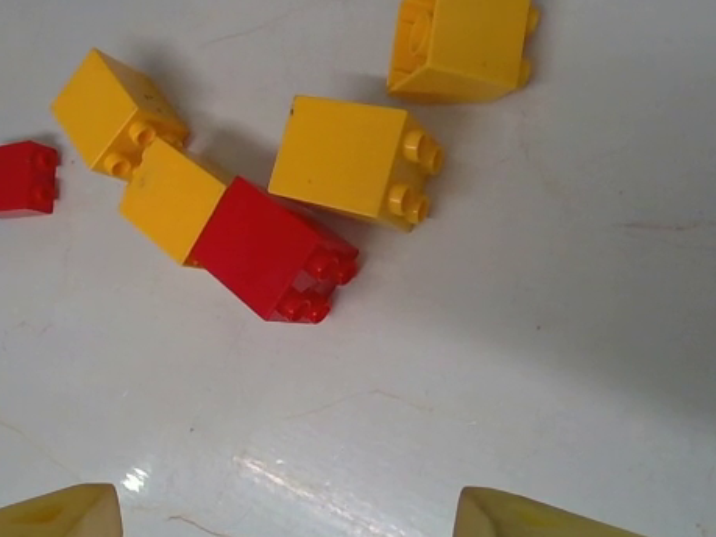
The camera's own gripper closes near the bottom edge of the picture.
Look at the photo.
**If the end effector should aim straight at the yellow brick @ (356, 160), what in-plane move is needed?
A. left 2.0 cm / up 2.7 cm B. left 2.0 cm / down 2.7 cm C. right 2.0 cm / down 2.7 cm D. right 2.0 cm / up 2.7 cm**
D. right 2.0 cm / up 2.7 cm

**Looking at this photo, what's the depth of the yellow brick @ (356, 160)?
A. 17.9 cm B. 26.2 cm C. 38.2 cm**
A. 17.9 cm

